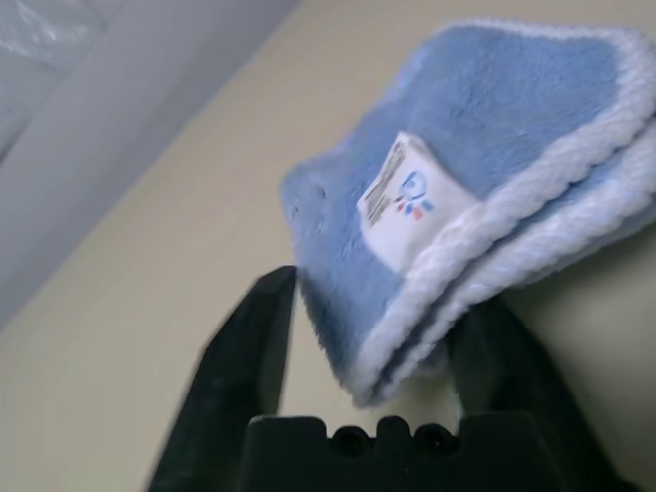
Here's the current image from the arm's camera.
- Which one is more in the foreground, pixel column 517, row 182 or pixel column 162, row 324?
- pixel column 517, row 182
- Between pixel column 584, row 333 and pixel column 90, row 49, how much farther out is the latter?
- about 0.419 m
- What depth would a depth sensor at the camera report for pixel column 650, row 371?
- about 0.099 m
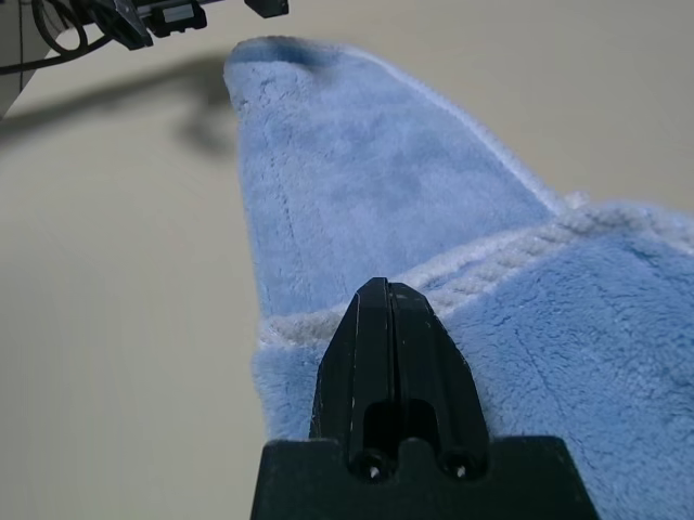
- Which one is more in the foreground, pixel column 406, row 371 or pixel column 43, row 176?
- pixel column 406, row 371
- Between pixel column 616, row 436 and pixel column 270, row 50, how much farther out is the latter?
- about 0.173 m
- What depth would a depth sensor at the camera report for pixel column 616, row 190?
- about 0.173 m
